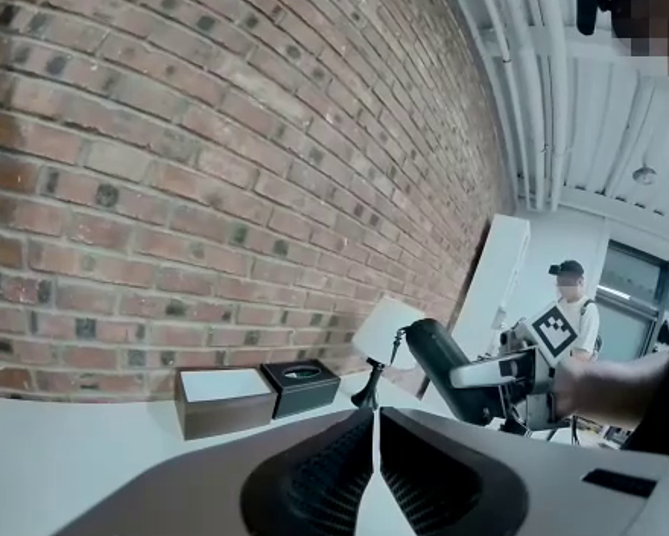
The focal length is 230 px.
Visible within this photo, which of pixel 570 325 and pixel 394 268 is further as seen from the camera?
pixel 394 268

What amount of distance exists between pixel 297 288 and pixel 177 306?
0.970ft

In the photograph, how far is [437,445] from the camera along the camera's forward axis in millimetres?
56

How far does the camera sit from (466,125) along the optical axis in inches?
38.87

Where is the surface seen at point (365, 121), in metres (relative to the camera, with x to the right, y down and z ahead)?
(0.078, -0.429, 0.612)

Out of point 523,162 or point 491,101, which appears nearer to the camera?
point 491,101

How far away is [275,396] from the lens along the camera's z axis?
482 millimetres

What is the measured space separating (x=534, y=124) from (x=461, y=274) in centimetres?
121.9

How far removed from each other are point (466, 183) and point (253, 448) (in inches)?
56.11

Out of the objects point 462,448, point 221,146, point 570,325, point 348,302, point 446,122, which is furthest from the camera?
point 446,122

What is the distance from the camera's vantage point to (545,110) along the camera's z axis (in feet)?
3.554

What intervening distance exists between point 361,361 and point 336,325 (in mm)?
278

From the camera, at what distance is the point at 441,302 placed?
1348 mm

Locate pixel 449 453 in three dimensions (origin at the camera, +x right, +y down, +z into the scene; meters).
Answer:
(0.033, 0.055, 0.050)

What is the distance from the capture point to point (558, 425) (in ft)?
0.547

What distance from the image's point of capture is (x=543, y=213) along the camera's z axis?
6.635 ft

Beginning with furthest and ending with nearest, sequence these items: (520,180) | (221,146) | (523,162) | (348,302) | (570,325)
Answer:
(520,180) → (523,162) → (348,302) → (221,146) → (570,325)

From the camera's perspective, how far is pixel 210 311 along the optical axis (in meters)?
0.486

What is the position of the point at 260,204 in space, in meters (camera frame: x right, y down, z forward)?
(-0.164, -0.140, 0.504)

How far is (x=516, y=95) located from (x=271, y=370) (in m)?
1.943

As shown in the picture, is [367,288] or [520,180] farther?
[520,180]

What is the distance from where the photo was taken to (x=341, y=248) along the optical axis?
2.265ft

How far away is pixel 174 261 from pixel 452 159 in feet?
3.779
